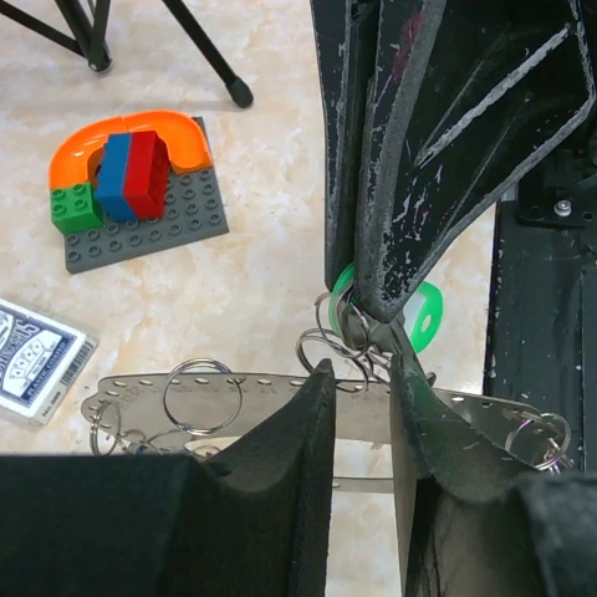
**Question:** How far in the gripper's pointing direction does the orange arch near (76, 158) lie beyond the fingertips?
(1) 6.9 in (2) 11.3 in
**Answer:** (2) 11.3 in

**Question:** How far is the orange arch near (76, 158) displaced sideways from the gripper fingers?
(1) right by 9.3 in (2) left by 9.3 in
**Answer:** (2) left by 9.3 in

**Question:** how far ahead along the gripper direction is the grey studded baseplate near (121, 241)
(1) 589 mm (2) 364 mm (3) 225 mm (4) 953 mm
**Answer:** (3) 225 mm

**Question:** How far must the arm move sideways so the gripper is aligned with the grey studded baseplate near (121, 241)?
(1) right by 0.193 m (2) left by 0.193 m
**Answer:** (2) left by 0.193 m

